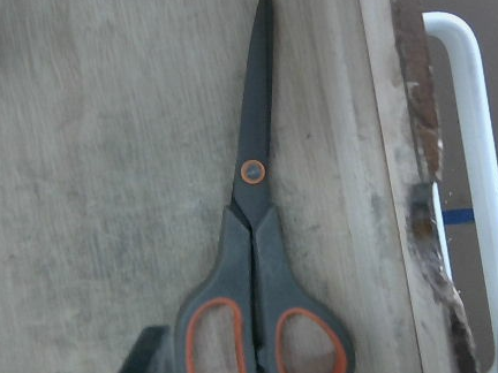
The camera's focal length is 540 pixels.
What's the biggest dimension of the blade? 9 centimeters
Give the depth of the blade relative to the camera. 23 centimeters
